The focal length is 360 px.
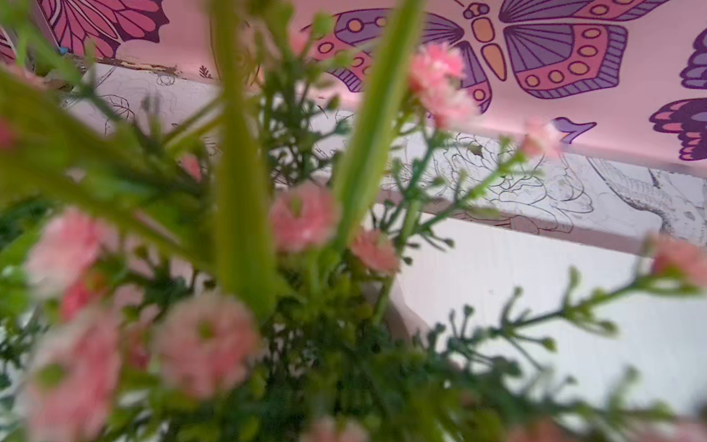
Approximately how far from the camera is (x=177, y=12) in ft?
1.084

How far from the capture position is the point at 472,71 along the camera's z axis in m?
0.381

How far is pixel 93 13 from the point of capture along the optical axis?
32.8 centimetres

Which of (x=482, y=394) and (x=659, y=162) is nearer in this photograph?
(x=482, y=394)

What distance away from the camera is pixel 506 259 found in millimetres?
319

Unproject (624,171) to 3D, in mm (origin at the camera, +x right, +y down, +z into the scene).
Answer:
(256, -48, 403)

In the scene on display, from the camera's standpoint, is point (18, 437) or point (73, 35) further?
point (73, 35)

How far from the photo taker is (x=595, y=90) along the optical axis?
39.0 centimetres

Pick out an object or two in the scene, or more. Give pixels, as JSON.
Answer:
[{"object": "pink plant", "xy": [234, 319]}]

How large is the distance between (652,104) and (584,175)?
94 millimetres

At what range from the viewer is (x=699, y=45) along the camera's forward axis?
0.355m

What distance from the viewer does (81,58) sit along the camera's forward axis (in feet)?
1.159

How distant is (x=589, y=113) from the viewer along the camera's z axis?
1.347 ft

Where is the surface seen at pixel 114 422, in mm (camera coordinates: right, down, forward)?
(-51, 40, 72)

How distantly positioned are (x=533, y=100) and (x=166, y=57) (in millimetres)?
398

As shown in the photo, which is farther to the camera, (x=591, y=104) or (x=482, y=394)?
(x=591, y=104)

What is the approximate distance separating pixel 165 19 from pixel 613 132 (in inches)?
18.98

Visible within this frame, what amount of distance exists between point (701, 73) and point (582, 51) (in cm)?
10.3
